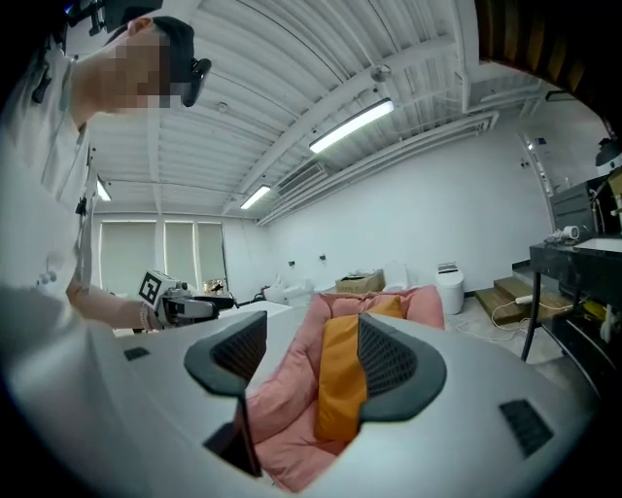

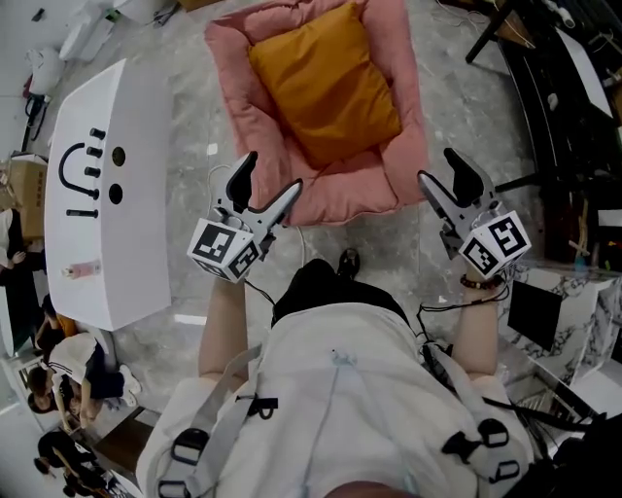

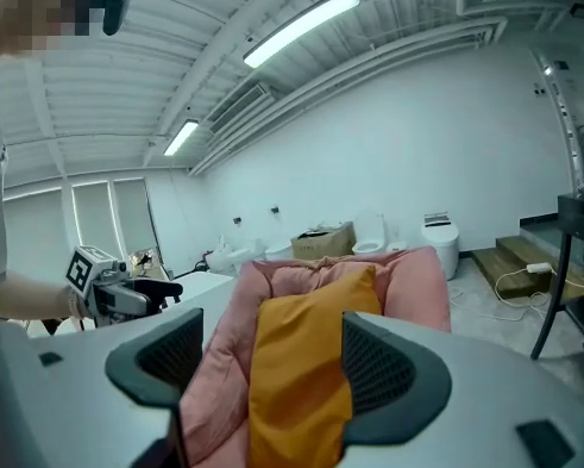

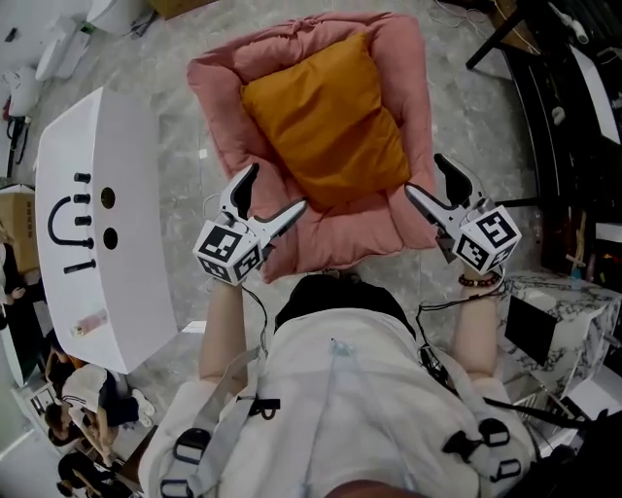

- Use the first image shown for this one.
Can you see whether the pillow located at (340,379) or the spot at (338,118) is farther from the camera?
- the spot at (338,118)
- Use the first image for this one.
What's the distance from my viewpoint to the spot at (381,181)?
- 2.50 m
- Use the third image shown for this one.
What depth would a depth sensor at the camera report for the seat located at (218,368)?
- 0.43 m
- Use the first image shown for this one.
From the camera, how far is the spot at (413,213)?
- 2.17 m
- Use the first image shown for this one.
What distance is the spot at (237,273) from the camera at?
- 4.23 m
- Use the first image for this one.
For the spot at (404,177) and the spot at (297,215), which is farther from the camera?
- the spot at (297,215)
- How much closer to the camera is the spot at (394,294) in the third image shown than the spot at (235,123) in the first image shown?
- 1.07 m
